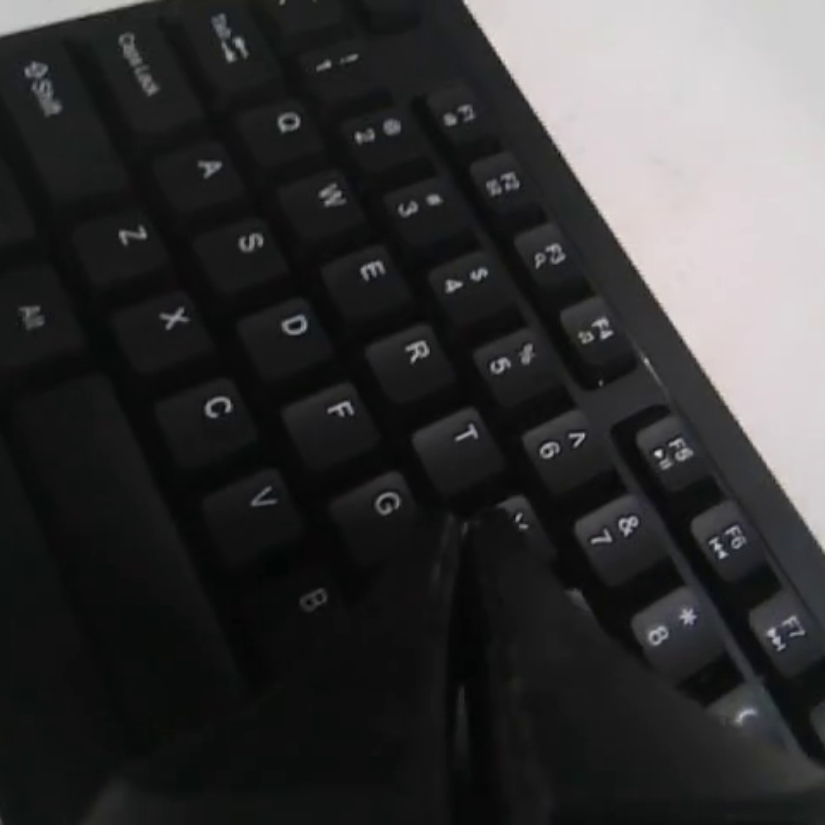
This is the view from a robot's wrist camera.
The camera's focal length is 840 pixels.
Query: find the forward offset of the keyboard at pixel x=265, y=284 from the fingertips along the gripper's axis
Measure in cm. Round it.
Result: 6 cm
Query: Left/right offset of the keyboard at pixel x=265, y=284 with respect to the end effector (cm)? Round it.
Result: Left: 4 cm
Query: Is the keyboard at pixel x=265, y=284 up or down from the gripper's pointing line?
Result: Up
